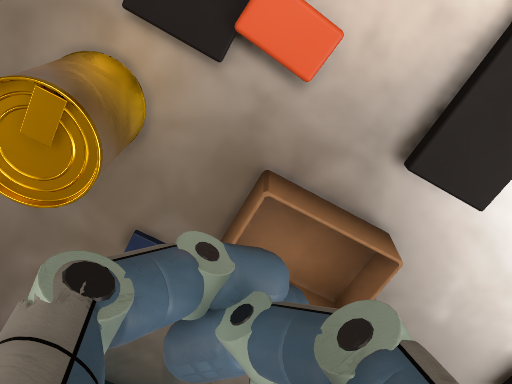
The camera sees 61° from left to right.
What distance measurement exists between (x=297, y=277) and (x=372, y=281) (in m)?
0.054

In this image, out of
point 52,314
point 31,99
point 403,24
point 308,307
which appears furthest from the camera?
point 403,24

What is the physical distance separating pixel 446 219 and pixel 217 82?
176 mm

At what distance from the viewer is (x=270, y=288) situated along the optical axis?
0.115m

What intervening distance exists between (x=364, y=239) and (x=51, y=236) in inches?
8.45

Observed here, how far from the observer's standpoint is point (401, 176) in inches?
10.94

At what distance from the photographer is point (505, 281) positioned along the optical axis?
1.019 ft

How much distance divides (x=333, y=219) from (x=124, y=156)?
13.8cm

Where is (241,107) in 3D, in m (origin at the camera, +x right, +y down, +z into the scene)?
(-0.009, -0.051, 0.261)

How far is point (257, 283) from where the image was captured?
11.2 cm

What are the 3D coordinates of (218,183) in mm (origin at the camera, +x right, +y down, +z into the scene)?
(-25, -6, 283)

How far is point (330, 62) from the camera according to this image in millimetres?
248

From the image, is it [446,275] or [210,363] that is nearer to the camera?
[210,363]

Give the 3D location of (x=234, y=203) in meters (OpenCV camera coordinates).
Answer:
(-0.014, 0.008, 0.289)

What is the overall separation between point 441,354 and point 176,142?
0.264m

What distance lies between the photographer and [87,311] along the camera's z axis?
0.073m

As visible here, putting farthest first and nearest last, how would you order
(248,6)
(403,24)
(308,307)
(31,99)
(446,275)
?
1. (446,275)
2. (403,24)
3. (248,6)
4. (31,99)
5. (308,307)

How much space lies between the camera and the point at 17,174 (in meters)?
0.200

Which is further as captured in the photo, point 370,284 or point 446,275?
point 446,275

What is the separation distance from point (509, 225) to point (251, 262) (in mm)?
248

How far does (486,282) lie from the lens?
31.2 centimetres

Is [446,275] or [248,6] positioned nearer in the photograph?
[248,6]

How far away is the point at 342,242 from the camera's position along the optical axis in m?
0.297
